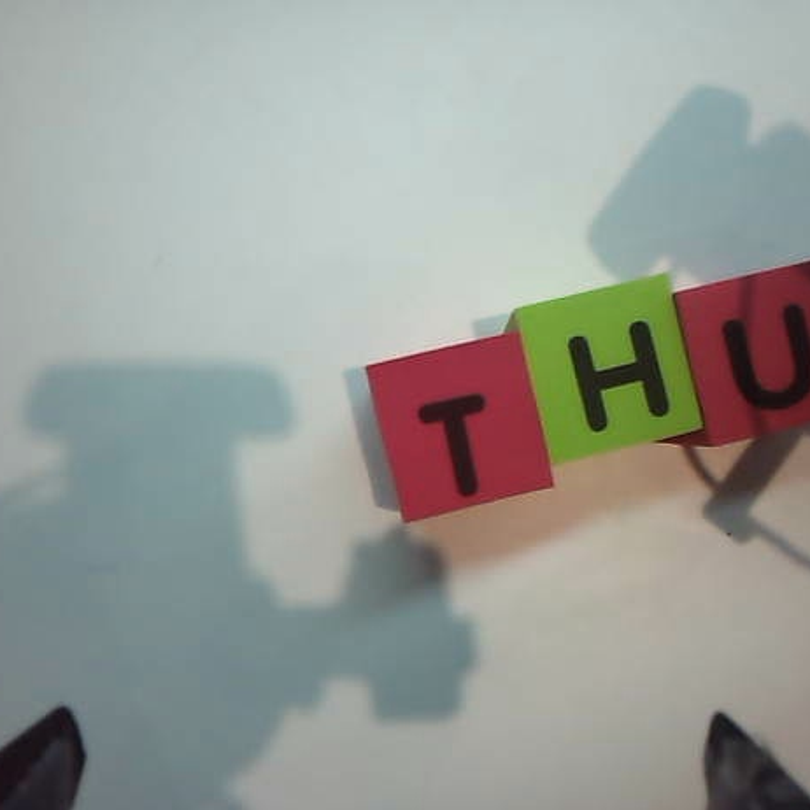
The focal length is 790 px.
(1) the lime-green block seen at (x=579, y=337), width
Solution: About 4.9cm, judging by the image.
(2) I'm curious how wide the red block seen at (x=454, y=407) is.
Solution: Probably around 4.7cm.
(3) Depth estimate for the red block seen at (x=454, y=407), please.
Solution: Roughly 24.3cm from the viewpoint.
